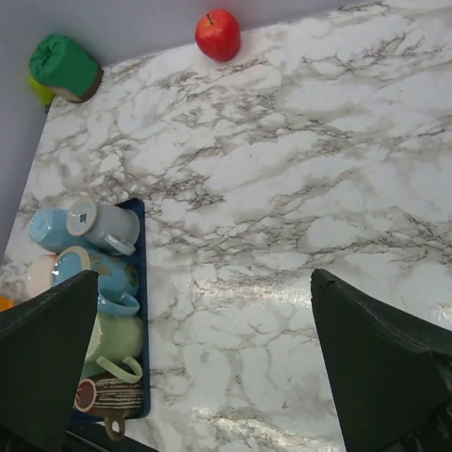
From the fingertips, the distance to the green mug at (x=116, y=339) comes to 17 inches.
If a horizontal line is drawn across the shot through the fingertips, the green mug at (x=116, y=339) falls below it.
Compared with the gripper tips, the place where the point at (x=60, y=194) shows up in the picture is higher.
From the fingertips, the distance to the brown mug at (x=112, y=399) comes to 17 inches.
